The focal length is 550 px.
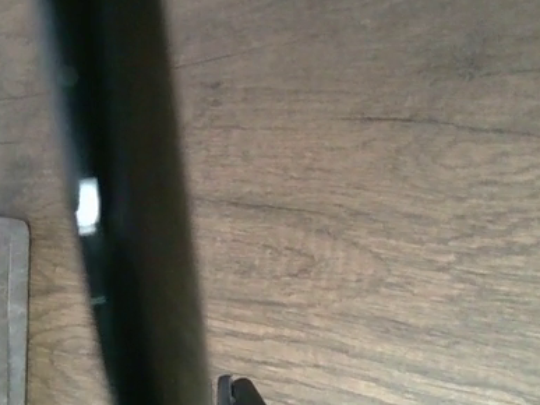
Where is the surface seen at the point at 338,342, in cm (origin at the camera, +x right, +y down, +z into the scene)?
(3.2, 6.6, 26.0)

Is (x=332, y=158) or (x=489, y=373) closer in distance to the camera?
(x=489, y=373)

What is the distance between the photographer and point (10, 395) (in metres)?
0.361

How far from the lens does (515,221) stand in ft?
0.736

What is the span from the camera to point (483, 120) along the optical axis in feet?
0.754

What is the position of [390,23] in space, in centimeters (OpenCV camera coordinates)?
(5.2, -7.9, 24.8)

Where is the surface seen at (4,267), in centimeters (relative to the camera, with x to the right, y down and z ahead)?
(-18.0, 4.4, 35.1)

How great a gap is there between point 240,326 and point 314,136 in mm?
105

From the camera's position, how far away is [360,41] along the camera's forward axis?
25.4cm

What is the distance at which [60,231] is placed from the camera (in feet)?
1.164

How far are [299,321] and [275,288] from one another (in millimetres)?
20

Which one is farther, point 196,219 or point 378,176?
point 196,219

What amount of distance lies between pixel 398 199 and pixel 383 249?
0.92 inches

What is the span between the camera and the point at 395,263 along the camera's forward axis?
24.7 cm

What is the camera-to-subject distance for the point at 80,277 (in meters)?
0.346

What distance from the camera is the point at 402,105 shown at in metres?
0.245

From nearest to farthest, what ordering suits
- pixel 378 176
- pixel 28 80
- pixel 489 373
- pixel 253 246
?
pixel 489 373, pixel 378 176, pixel 253 246, pixel 28 80

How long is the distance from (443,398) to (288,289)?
0.083 meters

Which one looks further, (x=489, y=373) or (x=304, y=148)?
(x=304, y=148)

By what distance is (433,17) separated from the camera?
0.239 m

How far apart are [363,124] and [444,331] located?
0.096m

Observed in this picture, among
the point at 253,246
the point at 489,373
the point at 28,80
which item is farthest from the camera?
the point at 28,80

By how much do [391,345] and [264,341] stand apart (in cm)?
6.5
